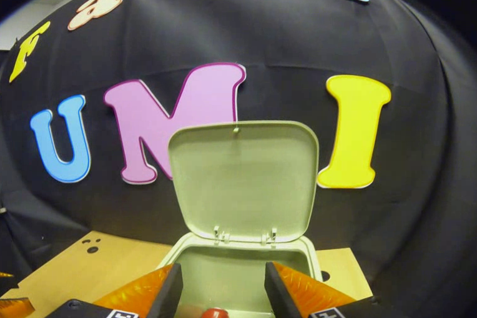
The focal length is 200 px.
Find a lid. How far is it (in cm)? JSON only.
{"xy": [245, 162], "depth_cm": 24.8}
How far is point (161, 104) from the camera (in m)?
0.40
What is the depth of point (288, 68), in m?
0.32
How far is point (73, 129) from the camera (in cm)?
44.7
